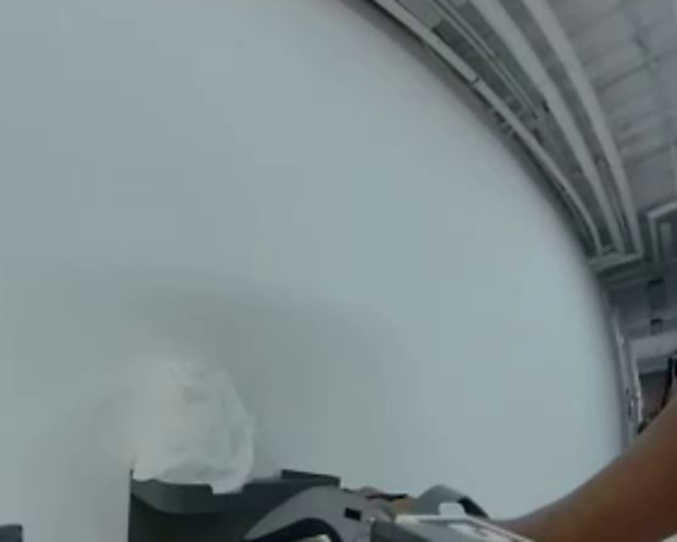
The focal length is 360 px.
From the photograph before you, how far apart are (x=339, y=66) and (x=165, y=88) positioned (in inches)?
20.34

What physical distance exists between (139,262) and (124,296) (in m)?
0.041

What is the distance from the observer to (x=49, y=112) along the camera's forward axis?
30.7 centimetres

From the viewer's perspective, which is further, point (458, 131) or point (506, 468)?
point (458, 131)

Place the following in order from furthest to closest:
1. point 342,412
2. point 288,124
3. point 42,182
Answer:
point 288,124
point 342,412
point 42,182

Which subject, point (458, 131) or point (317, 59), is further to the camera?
point (458, 131)

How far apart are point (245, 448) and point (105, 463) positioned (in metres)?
0.123

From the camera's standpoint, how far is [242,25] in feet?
2.143

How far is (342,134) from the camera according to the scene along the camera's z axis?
70.3 cm

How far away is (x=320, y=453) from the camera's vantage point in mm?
393

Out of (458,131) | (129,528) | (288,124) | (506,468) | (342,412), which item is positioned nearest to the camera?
(129,528)

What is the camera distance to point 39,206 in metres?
0.265

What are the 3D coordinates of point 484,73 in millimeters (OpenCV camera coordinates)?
(695, -886, 1677)

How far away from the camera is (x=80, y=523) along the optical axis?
19.1cm

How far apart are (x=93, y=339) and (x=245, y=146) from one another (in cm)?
34.3

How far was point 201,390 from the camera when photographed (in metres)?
0.253

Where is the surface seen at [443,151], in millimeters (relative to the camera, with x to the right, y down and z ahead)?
(302, -336, 1086)

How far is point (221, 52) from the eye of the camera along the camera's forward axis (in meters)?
0.563

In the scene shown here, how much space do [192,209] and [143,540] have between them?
1.138 feet

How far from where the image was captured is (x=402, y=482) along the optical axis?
48.2cm

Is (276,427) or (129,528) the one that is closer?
(129,528)

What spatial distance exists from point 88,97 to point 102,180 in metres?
0.124

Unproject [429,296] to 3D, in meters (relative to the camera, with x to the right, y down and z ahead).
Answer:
(0.166, 0.043, 0.698)
